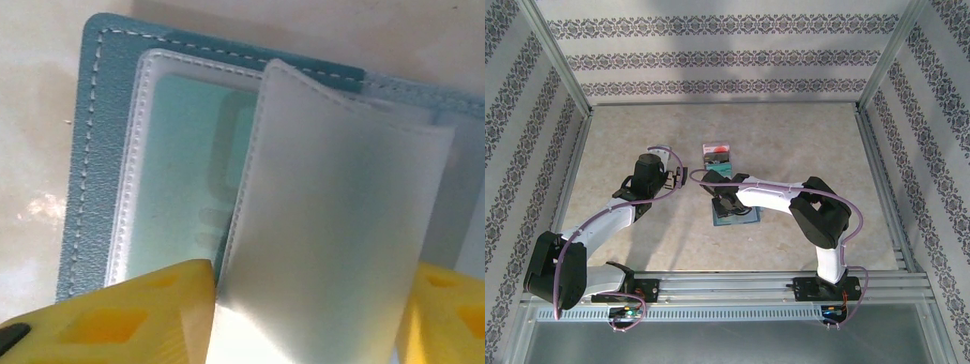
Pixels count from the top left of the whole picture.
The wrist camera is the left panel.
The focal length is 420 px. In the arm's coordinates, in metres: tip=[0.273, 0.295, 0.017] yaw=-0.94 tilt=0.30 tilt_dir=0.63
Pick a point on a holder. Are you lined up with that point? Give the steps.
Holder: pixel (81, 181)
Spot straight below the gripper: (303, 280)
Gap right in the picture ≈ -0.048 m
Gap up in the picture ≈ 0.023 m
Picture right, in the arm's axes = (cos(yaw), sin(yaw)) = (cos(-0.94), sin(-0.94)) = (0.590, -0.808)
Picture up, in the arm's axes = (-sin(yaw), cos(yaw)) = (0.808, 0.590)
Move = gap right · picture right + gap up · picture up = -0.048 · (0.590, -0.808) + 0.023 · (0.808, 0.590) = (-0.010, 0.052) m
New position = tip + move = (0.273, 0.295) + (-0.010, 0.052) = (0.263, 0.347) m
Length of the move = √((-0.010)² + 0.052²) = 0.053 m
Lined up (within 0.02 m)? 0.053 ≥ 0.02, so no
